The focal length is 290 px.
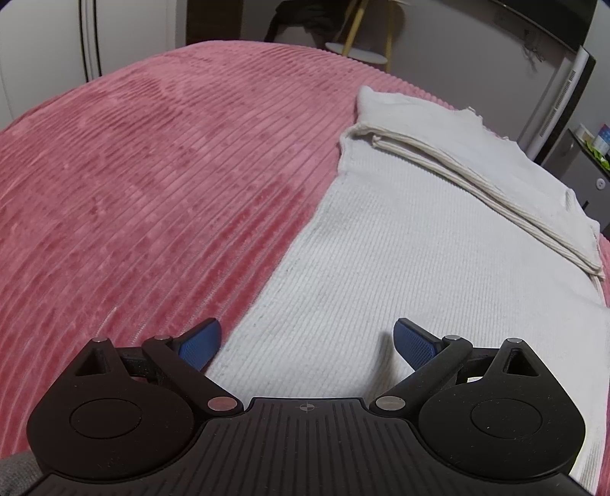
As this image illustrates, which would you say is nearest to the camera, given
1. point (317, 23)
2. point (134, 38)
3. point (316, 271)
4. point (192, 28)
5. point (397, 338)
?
point (397, 338)

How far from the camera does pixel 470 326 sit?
180 mm

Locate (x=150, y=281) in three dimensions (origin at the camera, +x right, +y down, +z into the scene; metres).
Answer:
(-0.101, 0.019, 0.167)

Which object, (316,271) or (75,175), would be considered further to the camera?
(75,175)

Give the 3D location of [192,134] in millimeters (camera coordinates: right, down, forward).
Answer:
(-120, -125, 270)

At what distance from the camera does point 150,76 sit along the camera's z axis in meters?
0.36

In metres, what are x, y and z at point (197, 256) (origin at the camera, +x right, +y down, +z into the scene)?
(-0.072, 0.003, 0.183)

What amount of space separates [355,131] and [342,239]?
15.5 cm

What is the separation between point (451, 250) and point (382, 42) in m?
1.86

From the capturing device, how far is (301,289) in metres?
0.17

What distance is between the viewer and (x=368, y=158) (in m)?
0.27

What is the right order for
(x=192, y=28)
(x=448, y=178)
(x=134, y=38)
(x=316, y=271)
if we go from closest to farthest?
(x=316, y=271) → (x=448, y=178) → (x=134, y=38) → (x=192, y=28)

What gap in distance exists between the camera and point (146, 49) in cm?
92.9

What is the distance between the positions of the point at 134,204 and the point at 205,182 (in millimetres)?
64

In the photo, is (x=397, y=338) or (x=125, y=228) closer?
(x=397, y=338)

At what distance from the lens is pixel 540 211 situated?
26.7cm

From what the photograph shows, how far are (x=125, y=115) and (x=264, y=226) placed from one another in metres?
0.26

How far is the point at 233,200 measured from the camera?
0.718 feet

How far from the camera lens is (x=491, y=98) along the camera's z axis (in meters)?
1.30

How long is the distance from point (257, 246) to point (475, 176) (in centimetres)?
24.0

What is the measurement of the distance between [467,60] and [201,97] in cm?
174.5

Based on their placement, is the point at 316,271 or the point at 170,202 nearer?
the point at 316,271

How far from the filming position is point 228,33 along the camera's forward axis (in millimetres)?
2024
